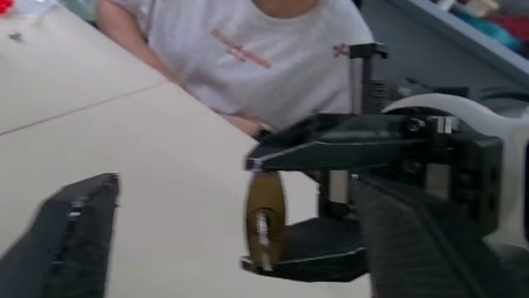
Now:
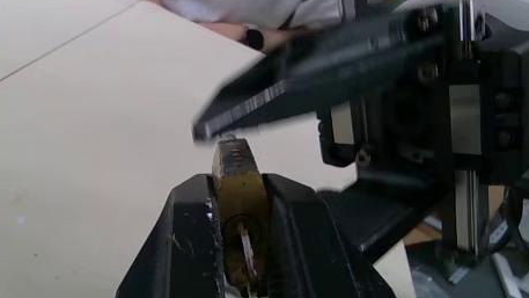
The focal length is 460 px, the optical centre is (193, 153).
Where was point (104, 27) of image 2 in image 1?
[132, 98]
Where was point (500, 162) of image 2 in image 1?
moved
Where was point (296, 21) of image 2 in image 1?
hidden
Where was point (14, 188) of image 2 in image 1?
[30, 220]
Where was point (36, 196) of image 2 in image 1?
hidden
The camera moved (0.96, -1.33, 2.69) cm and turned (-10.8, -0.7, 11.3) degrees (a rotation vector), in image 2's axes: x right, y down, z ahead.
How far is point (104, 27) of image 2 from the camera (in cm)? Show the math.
Match in image 1: (132, 98)
Lens distortion: small
Corrected for the turn = (132, 98) rotated by (10.8, 0.7, -11.3) degrees = (117, 21)
Disparity in x = 117 − 104 = 13 px
Pixels from centre = 117 − 193 = -76 px
Depth = (focal length × move right − pixels from centre × move ahead) ÷ disparity = (460 × 0.96 − (-76) × 2.69) ÷ 13 = (441.6 − (-204.44)) ÷ 13 = 646.04 ÷ 13 = 49.7 cm
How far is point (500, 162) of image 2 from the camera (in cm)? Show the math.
Match in image 1: it moved, so can't triangulate
Depth ≈ 11.8 cm
